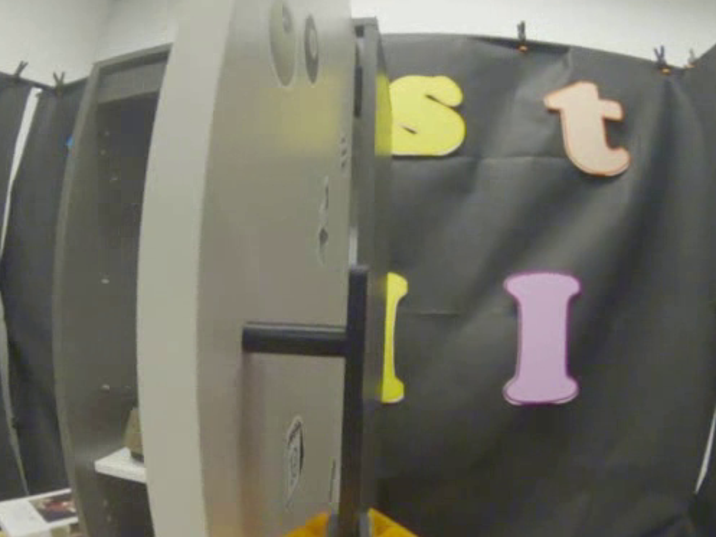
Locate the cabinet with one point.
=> x=105, y=316
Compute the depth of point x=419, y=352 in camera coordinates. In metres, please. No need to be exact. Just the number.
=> 0.94
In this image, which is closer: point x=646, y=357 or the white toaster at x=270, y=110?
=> No white toaster visible.
